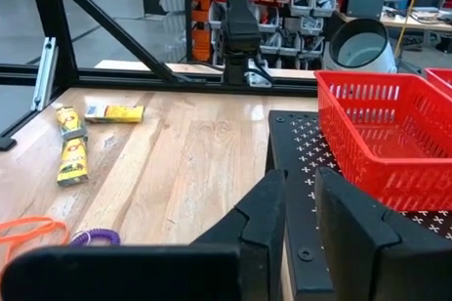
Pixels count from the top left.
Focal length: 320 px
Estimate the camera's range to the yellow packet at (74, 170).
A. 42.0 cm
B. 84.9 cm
A
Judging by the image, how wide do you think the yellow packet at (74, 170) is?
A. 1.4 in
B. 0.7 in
A
